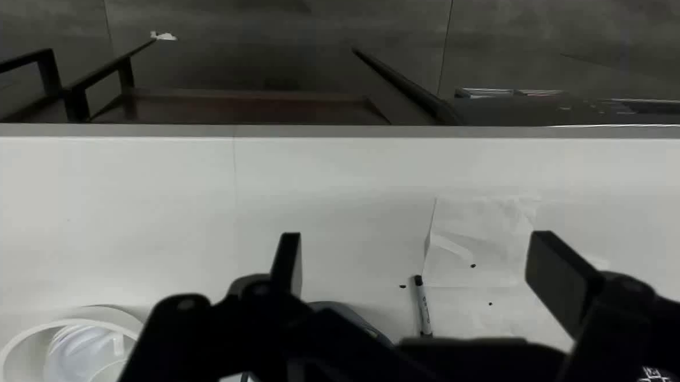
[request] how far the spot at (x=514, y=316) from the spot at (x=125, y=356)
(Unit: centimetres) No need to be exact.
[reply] I get 45 centimetres.
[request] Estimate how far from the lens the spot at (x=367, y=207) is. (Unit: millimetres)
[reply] The depth is 442 millimetres.
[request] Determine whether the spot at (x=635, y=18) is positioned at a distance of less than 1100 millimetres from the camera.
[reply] No
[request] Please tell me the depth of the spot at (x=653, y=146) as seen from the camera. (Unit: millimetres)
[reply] 463 millimetres.
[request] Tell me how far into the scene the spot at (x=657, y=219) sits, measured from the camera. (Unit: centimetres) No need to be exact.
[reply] Looks like 51 centimetres.
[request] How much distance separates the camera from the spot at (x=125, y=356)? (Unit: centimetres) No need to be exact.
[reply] It's 40 centimetres away.
